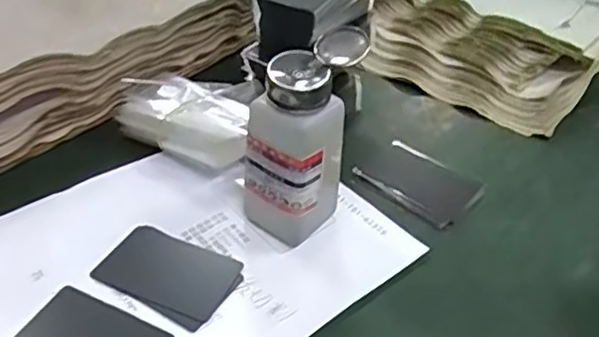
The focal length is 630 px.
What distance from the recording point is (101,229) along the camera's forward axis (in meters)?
0.442

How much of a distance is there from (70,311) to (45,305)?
0.057 feet

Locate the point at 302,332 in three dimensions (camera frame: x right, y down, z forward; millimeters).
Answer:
(2, 102, 390)

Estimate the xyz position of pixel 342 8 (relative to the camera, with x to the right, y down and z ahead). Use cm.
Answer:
(3.5, -12.8, 50.3)

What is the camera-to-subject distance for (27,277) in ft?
1.337

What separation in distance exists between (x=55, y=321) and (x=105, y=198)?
0.361 ft

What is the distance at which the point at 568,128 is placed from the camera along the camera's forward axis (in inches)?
22.36

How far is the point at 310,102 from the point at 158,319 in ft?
0.539

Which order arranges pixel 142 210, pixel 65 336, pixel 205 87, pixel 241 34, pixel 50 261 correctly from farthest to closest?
pixel 241 34 > pixel 205 87 > pixel 142 210 > pixel 50 261 > pixel 65 336

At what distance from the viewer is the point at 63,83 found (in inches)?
19.52

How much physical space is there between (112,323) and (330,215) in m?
0.172

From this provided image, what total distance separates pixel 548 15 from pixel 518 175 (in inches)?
9.87

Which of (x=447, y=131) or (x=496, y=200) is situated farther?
(x=447, y=131)

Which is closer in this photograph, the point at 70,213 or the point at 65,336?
the point at 65,336

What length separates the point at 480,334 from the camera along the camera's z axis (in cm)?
39.6

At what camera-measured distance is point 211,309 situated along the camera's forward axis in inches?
15.74

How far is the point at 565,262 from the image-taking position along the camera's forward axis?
0.446m

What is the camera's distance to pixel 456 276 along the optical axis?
16.91 inches

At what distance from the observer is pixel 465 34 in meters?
0.644

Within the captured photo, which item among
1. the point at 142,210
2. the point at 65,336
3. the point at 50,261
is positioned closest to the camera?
the point at 65,336

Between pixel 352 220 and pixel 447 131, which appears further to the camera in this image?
pixel 447 131

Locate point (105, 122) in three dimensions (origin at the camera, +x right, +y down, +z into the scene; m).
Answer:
(-0.169, -0.040, 0.547)

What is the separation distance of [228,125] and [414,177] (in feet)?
0.509
